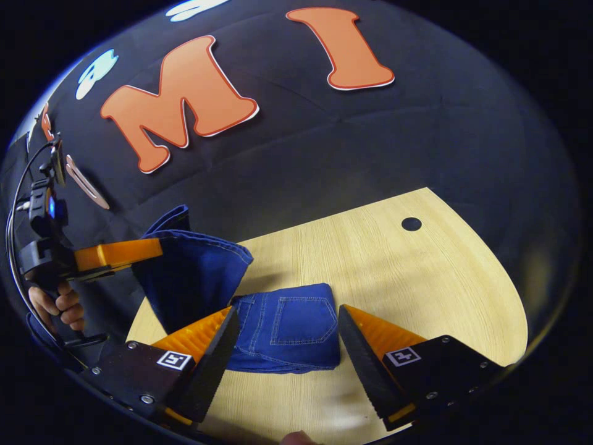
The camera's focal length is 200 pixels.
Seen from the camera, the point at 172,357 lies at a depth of 5.7cm.
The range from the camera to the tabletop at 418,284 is 30.9cm.
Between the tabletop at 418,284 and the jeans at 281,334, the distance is 27.6cm.
